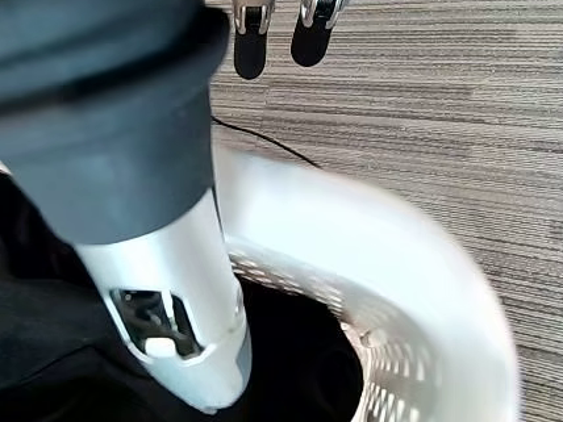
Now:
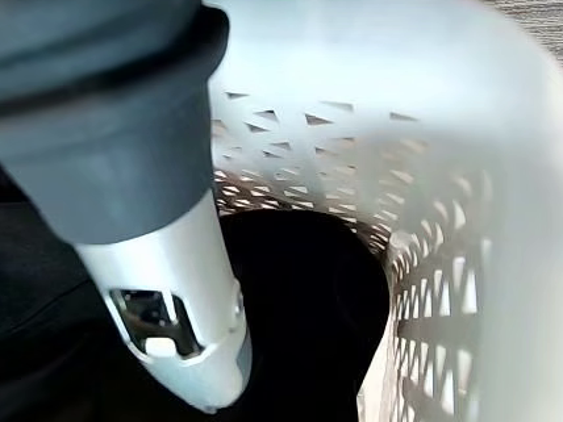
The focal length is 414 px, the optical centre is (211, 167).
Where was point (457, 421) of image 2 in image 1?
out of view
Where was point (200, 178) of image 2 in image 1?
on the gripper
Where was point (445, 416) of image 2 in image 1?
out of view
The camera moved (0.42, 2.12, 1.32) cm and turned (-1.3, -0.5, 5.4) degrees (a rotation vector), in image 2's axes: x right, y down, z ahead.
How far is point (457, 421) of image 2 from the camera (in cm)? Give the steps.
Match in image 1: out of view, so can't triangulate
Depth by eye ≈ 8.2 cm
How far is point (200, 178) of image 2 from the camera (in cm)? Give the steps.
Match in image 1: it moves with the camera, so can't triangulate
Depth by eye ≈ 7.2 cm
